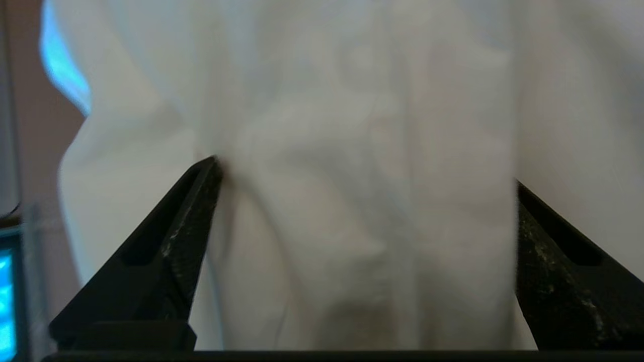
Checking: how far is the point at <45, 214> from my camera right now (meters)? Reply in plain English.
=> In this image, the depth of the point at <45, 214> is roughly 1.295 m.
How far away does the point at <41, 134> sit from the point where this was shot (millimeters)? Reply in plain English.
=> The point at <41, 134> has a depth from the camera of 1430 mm.
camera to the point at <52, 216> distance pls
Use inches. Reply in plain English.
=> The depth of the point at <52, 216> is 51.3 in.
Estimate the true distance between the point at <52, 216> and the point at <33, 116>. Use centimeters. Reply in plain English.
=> Going straight from the point at <52, 216> to the point at <33, 116> covers 50.2 cm.
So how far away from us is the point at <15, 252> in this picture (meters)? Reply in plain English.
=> The range from the camera to the point at <15, 252> is 1.237 m.
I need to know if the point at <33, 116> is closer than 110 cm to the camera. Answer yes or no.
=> no
